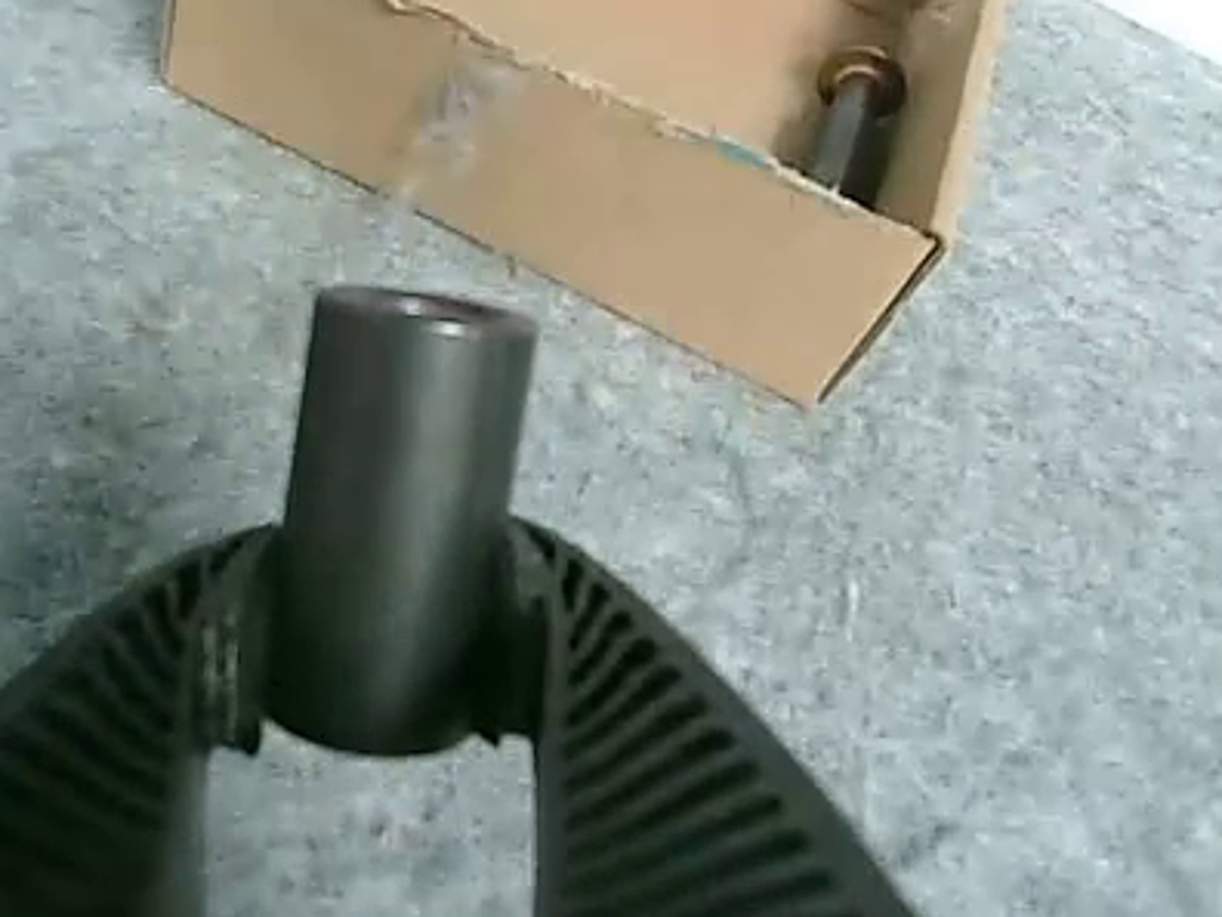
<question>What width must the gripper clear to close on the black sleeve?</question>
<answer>1.8 cm.</answer>
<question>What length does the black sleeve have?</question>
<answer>3.7 cm.</answer>
